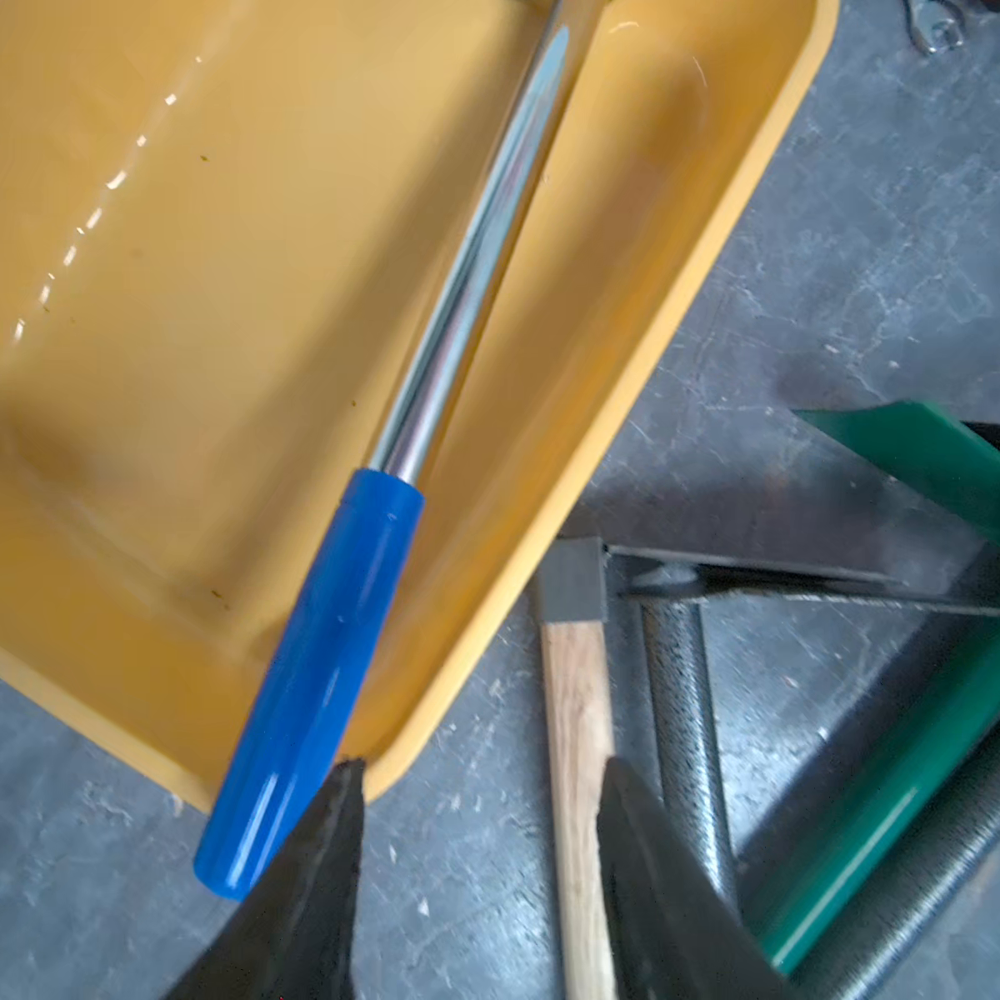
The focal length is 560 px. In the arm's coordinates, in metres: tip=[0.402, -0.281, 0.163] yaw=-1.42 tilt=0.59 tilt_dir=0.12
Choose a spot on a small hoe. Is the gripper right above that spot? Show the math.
Small hoe: pixel (329, 659)
Spot straight below the gripper: (469, 696)
Error right in the image ≈ -0.040 m
Error up in the image ≈ 0.012 m
Image right, in the arm's axes = (cos(yaw), sin(yaw)) = (cos(-1.42), sin(-1.42)) = (0.150, -0.989)
Image up, in the arm's axes = (-sin(yaw), cos(yaw)) = (0.989, 0.150)
Move = error right × image right + error up × image up = -0.040 × (0.150, -0.989) + 0.012 × (0.989, 0.150) = (0.006, 0.041) m
Goal = tip + move = (0.402, -0.281) + (0.006, 0.041) = (0.408, -0.240) m
Length of the move = √(0.006² + 0.041²) = 0.041 m
Lined up (within 0.02 m)? 0.041 ≥ 0.02, so no
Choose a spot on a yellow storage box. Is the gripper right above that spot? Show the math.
Yellow storage box: pixel (188, 302)
Spot straight below the gripper: (469, 696)
Error right in the image ≈ -0.124 m
Error up in the image ≈ 0.144 m
Image right, in the arm's axes = (cos(yaw), sin(yaw)) = (cos(-1.42), sin(-1.42)) = (0.150, -0.989)
Image up, in the arm's axes = (-sin(yaw), cos(yaw)) = (0.989, 0.150)
Move = error right × image right + error up × image up = -0.124 × (0.150, -0.989) + 0.144 × (0.989, 0.150) = (0.124, 0.144) m
Goal = tip + move = (0.402, -0.281) + (0.124, 0.144) = (0.526, -0.137) m
Length of the move = √(0.124² + 0.144²) = 0.190 m
Lined up (within 0.02 m)? 0.190 ≥ 0.02, so no
